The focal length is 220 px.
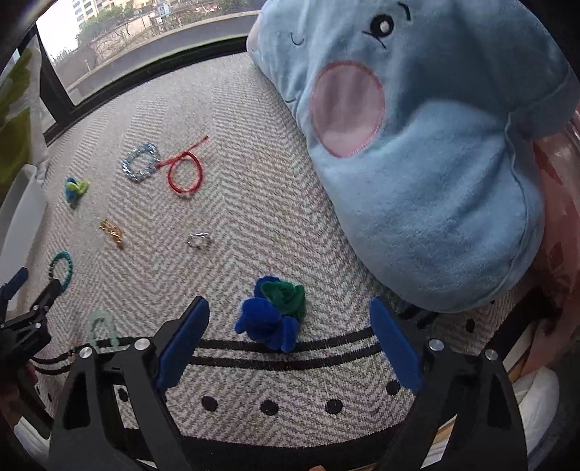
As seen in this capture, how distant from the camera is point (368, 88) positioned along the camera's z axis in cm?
10.5

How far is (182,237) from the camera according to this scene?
7.39 inches

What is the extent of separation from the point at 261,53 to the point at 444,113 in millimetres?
249

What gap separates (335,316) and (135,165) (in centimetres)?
29.0

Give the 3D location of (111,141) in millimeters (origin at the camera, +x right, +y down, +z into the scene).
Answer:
(-294, -166, 255)

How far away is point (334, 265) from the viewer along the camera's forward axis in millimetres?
177

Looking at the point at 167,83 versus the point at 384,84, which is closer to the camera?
the point at 384,84

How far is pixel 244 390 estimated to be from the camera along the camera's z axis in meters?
0.139

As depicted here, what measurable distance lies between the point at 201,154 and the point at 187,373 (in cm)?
22.3

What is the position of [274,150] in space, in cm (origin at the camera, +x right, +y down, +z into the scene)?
(-1.3, -9.7, 22.5)

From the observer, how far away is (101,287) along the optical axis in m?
0.167

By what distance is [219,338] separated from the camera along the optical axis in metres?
0.155

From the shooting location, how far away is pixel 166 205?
20.1 centimetres

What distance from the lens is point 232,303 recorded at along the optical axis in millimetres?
166

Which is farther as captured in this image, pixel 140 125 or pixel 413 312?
pixel 140 125

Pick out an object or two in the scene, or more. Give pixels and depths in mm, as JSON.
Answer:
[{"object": "blue-green chenille knot", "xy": [272, 315], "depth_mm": 129}]

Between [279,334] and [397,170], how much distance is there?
11.9cm

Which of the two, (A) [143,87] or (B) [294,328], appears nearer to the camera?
(B) [294,328]
